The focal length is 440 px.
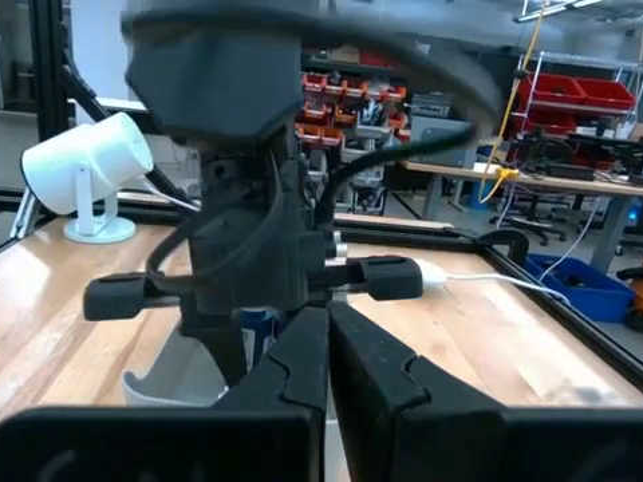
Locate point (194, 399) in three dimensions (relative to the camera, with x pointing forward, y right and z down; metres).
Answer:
(0.336, -0.100, 0.126)

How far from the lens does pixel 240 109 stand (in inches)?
6.10

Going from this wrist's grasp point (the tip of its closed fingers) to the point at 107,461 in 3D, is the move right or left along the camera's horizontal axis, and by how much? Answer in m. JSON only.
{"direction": "left", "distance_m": 0.018}

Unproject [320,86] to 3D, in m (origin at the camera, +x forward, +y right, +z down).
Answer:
(2.107, -0.008, -0.744)

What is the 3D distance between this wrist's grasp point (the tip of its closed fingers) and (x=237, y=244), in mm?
83

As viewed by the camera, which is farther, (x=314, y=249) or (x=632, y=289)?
(x=632, y=289)

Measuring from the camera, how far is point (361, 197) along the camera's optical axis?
2.263 metres

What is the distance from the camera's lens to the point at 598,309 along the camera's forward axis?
2389mm

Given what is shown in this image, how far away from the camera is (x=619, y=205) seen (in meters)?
2.673

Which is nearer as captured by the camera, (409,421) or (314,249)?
(409,421)

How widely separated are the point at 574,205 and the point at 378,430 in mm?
4346

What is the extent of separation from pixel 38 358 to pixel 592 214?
3812mm

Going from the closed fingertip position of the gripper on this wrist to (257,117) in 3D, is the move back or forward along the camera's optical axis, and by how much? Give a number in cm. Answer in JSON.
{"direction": "forward", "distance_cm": 4.6}

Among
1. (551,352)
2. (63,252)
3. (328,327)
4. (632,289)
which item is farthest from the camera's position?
(632,289)

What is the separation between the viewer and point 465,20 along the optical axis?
14.132 feet

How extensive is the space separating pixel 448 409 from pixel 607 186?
276.4cm

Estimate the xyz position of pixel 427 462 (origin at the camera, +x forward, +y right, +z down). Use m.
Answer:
(0.049, 0.012, 0.024)

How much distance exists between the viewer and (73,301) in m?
0.449

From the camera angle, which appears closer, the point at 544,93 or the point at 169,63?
the point at 169,63

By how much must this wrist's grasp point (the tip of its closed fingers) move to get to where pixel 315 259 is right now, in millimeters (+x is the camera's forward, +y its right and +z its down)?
(93, -4, -11)

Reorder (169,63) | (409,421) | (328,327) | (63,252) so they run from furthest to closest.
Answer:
(63,252)
(169,63)
(328,327)
(409,421)

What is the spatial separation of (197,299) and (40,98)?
0.621 m

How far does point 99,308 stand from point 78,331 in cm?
22.2

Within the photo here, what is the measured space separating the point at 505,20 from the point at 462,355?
4754 millimetres

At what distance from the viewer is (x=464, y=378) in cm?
42.3

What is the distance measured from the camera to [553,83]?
3.693 metres

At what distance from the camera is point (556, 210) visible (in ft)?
12.632
